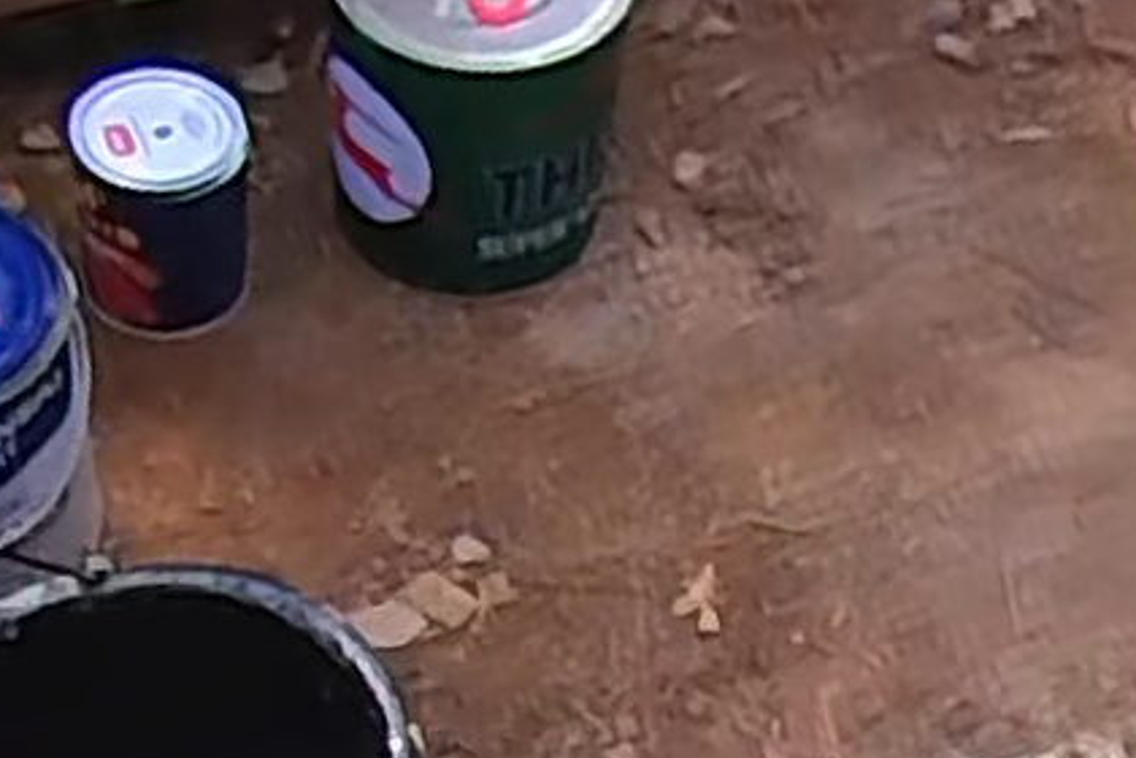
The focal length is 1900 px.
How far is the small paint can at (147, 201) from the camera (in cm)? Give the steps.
Opposite edges: (158, 64), (158, 339)
Actual size ≈ 17.2 cm
Size in pixels = 339 - 64 = 275 px
Depth = focal length × actual size / size in pixels = 1900 × 17.2 / 275 = 118.8 cm
